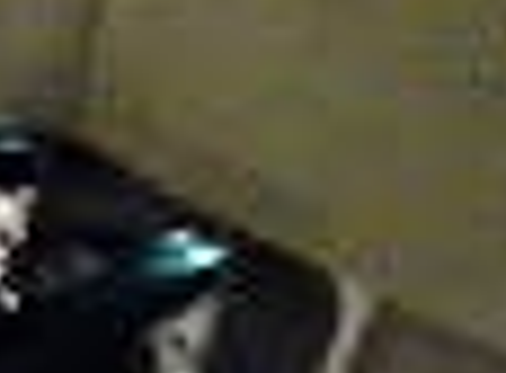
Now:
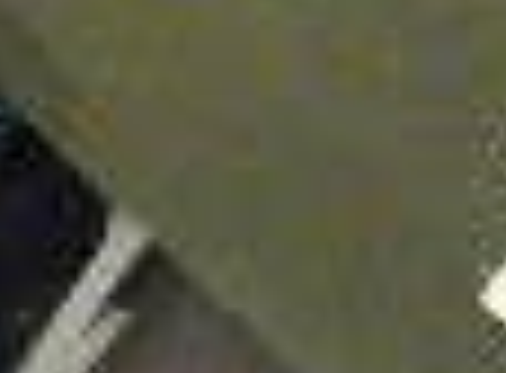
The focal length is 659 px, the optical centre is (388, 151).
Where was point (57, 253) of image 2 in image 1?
[308, 344]
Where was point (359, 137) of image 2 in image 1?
out of view
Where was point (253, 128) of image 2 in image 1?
[471, 197]
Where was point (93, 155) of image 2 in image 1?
[348, 253]
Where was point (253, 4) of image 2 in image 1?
[445, 109]
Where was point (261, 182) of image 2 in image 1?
[488, 233]
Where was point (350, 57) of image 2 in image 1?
out of view
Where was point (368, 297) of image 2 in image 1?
out of view
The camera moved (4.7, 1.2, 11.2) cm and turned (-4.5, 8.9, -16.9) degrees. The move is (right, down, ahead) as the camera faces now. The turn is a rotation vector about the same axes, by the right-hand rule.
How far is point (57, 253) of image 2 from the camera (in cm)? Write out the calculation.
In image 1: (308, 344)
Lens distortion: too large to triangulate
Depth ≈ 46.8 cm
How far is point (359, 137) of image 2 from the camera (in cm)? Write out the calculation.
In image 1: out of view, so can't triangulate
Depth ≈ 29.9 cm
